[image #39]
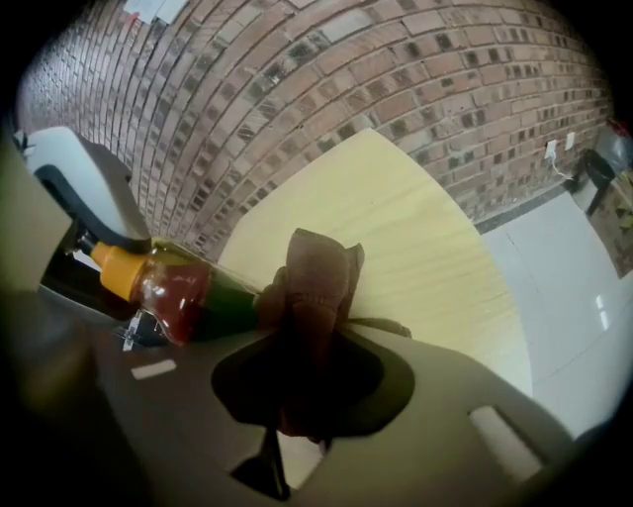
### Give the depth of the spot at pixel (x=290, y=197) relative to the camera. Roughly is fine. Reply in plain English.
It's about 35 cm away.

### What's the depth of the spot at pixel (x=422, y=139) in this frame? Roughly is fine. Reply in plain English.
Approximately 33 cm.

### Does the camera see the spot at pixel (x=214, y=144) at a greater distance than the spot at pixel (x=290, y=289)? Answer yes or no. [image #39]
Yes

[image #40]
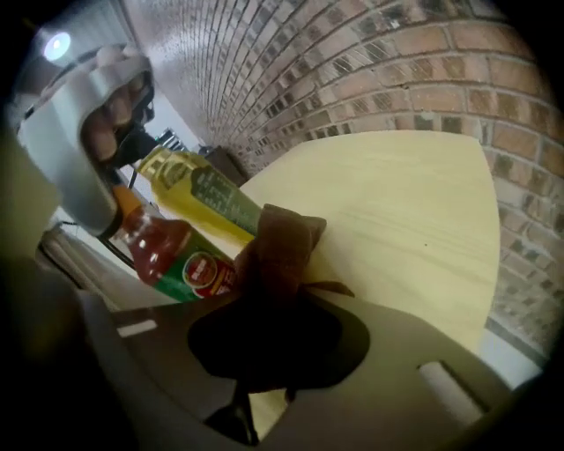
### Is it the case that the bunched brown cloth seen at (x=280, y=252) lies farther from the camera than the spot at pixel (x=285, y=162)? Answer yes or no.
No

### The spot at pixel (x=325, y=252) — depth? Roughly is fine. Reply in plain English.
Close to 14 cm.

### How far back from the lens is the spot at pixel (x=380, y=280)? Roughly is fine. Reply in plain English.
About 9 cm from the camera.

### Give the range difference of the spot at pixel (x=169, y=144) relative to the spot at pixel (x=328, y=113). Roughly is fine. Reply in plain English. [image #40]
The spot at pixel (x=169, y=144) is farther by 307 cm.

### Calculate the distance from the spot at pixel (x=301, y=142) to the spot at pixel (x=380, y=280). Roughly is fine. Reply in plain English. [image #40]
About 64 cm, straight-line.

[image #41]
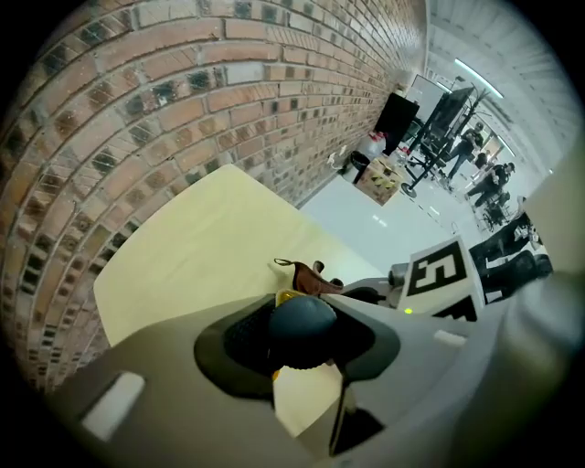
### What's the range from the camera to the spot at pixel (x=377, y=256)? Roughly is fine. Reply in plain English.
The camera is 114 cm from the spot at pixel (x=377, y=256).

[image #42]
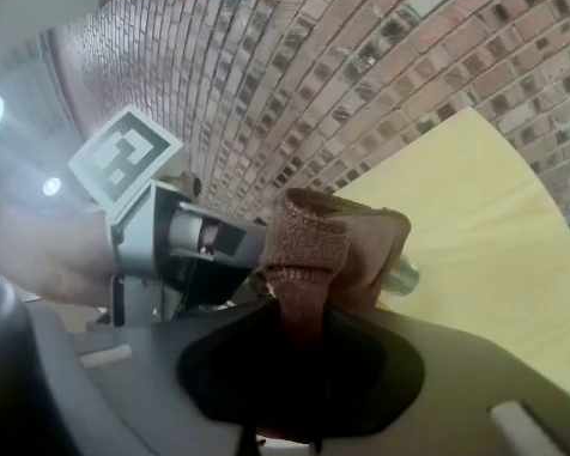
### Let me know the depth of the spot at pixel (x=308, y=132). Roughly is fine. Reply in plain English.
About 55 cm.

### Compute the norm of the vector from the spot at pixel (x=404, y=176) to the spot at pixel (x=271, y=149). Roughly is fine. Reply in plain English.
roughly 51 cm

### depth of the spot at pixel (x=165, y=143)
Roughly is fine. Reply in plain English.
10 cm from the camera.

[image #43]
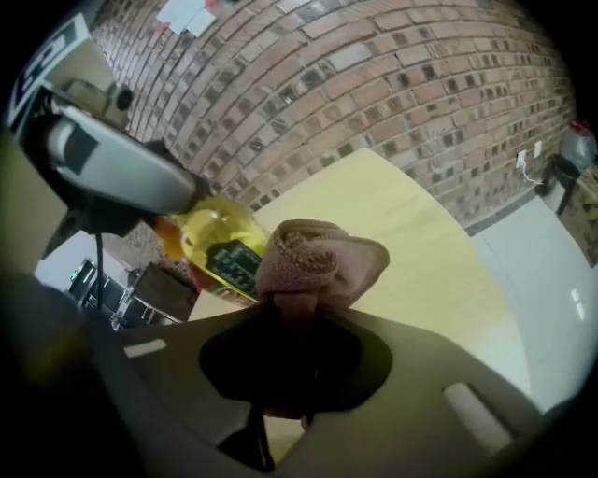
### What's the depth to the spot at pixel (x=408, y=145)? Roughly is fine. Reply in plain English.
35 cm.

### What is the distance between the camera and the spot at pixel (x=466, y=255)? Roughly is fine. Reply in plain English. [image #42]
That's 15 cm.

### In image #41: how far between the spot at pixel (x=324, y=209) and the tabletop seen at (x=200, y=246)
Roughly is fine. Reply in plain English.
That's roughly 118 cm.

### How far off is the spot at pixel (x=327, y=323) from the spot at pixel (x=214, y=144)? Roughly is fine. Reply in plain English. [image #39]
My estimate is 58 cm.

